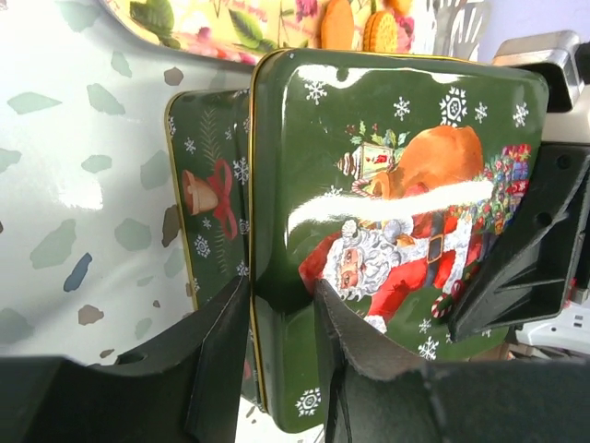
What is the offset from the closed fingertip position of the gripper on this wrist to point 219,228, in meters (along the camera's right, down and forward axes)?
(-0.027, -0.023, 0.009)

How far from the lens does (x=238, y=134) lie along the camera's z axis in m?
0.133

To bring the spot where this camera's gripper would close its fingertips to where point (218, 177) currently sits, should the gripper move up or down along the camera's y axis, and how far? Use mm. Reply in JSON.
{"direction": "up", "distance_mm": 44}

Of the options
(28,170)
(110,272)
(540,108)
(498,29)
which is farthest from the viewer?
(498,29)

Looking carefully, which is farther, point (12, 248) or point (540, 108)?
point (540, 108)

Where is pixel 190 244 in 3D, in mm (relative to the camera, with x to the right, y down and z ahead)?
(-54, 10, 174)

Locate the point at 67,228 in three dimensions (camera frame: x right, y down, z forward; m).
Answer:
(-0.086, 0.001, 0.131)

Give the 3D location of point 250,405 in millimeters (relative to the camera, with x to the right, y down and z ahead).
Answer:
(-37, 131, 258)

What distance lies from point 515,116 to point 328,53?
109mm

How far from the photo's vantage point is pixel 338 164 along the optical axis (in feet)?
0.440

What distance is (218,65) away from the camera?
0.565ft

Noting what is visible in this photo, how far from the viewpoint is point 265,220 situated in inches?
5.20

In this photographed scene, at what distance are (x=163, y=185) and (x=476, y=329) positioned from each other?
6.97 inches

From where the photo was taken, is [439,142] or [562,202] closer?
[439,142]

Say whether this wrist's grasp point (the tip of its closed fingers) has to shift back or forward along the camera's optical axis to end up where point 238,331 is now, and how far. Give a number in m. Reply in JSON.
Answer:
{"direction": "back", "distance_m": 0.037}

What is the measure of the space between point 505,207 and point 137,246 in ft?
0.617

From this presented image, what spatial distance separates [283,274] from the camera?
5.30 inches

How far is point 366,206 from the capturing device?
0.477 feet

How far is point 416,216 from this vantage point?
161mm

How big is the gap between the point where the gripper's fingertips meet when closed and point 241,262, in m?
0.020

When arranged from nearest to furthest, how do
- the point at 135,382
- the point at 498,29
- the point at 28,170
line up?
the point at 135,382, the point at 28,170, the point at 498,29

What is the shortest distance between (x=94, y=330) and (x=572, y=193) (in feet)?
0.787

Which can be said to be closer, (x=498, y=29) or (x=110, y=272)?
(x=110, y=272)

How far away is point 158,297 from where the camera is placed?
6.75 inches

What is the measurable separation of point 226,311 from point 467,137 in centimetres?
13.2

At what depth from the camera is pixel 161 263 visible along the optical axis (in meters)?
0.169

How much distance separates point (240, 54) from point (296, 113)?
2.54 inches
